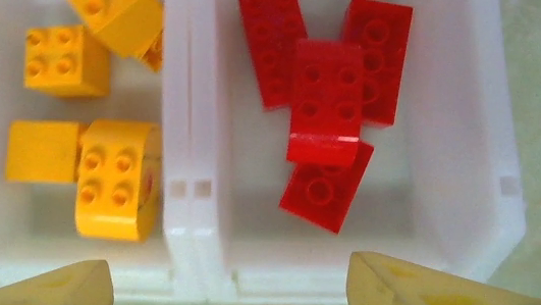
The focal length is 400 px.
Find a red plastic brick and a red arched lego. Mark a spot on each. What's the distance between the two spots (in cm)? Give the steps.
Red plastic brick: at (319, 194), depth ≈ 20.0 cm
Red arched lego: at (328, 67), depth ≈ 18.5 cm
Offset across the image ≈ 6.2 cm
Depth offset = 20.0 − 18.5 = 1.5 cm
Straight-line distance = √(offset across the image² + depth offset²) = √(6.2² + 1.5²) = 6.4 cm
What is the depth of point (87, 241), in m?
0.220
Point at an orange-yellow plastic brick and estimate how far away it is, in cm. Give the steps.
Location: (120, 168)
Edge pixels: (115, 238), (124, 122)
Size in pixels = √((124 − 115)² + (238 − 122)²) = 116 px
True size ≈ 5.8 cm
Depth = focal length × true size ÷ size in pixels = 400 × 5.8 ÷ 116 = 20.0 cm
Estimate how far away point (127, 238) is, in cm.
19.5
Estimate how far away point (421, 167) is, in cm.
20.7
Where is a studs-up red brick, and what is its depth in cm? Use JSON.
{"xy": [376, 26], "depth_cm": 20.7}
